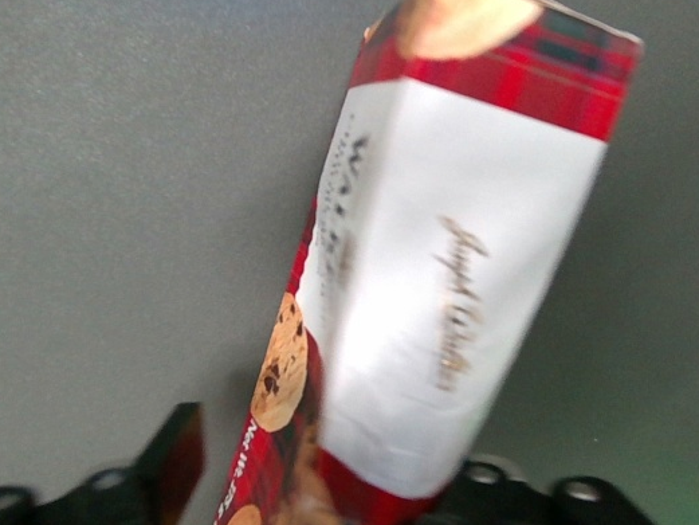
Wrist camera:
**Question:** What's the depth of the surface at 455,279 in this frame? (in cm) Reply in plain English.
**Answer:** The camera is separated from the surface at 455,279 by 9.4 cm.

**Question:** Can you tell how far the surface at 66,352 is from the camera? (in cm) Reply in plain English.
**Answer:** Relative to the camera, the surface at 66,352 sits at a depth of 17.9 cm.

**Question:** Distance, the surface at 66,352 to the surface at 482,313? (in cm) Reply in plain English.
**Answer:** The segment joining the surface at 66,352 and the surface at 482,313 has a length of 15.0 cm.

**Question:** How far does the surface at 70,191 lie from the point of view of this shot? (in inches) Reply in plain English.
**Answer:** From where the picture was taken, the surface at 70,191 is about 6.5 in away.

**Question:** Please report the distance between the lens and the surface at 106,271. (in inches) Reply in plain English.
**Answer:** The z-distance from the camera to the surface at 106,271 is 6.8 in.

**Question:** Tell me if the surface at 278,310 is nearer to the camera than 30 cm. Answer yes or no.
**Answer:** yes

